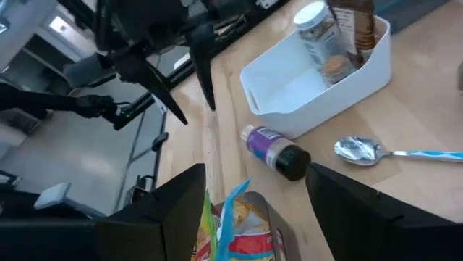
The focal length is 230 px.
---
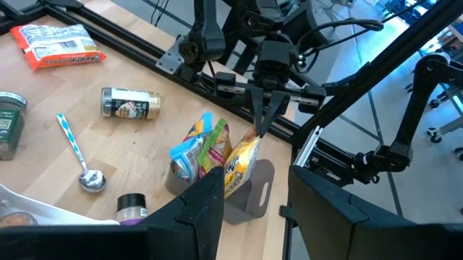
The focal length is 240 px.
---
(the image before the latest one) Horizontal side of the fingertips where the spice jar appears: right
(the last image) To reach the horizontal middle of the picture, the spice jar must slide right.
